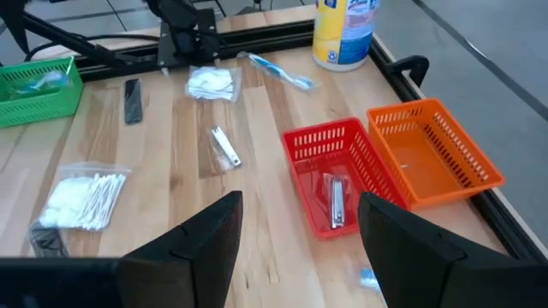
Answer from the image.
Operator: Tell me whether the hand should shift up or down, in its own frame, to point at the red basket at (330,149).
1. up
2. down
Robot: 2
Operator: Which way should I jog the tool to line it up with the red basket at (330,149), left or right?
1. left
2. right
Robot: 2
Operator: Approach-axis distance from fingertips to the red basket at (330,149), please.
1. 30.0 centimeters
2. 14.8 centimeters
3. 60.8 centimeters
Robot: 1
